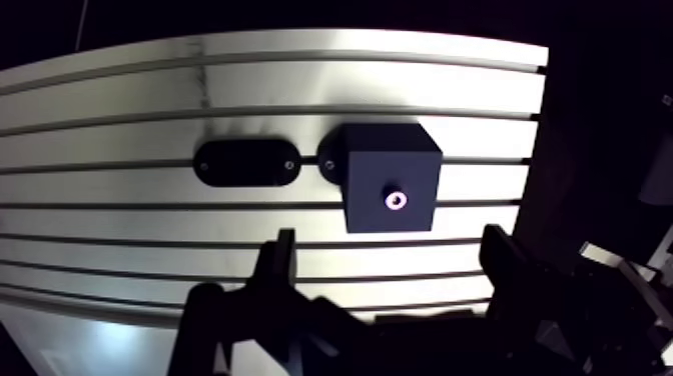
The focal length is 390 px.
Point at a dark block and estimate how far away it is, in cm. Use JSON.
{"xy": [386, 166], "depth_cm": 29.5}
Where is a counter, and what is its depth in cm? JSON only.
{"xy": [119, 91], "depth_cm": 32.7}
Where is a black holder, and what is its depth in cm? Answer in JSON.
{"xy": [245, 163], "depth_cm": 35.0}
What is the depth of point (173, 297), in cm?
45.1
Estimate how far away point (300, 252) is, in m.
0.419
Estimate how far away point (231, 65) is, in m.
0.322
